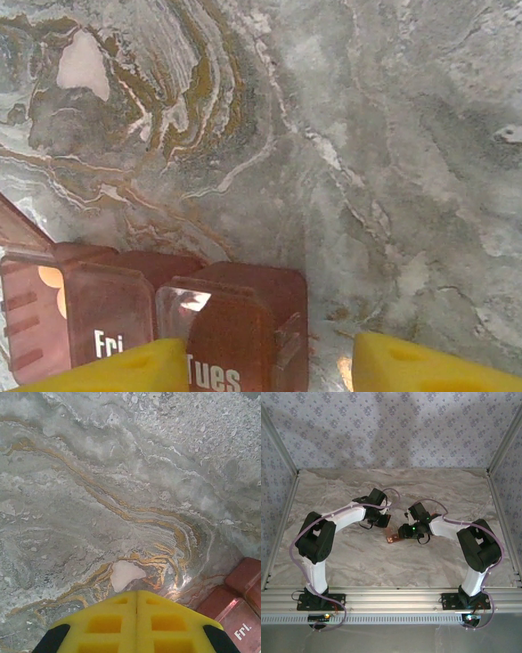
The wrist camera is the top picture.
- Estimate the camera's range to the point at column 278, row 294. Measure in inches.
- around 3.6 inches
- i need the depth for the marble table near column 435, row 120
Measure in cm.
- around 8.7 centimetres
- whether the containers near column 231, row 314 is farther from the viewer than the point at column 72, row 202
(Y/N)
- N
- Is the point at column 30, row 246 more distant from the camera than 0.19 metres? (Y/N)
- N
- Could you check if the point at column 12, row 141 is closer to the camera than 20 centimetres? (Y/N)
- Y
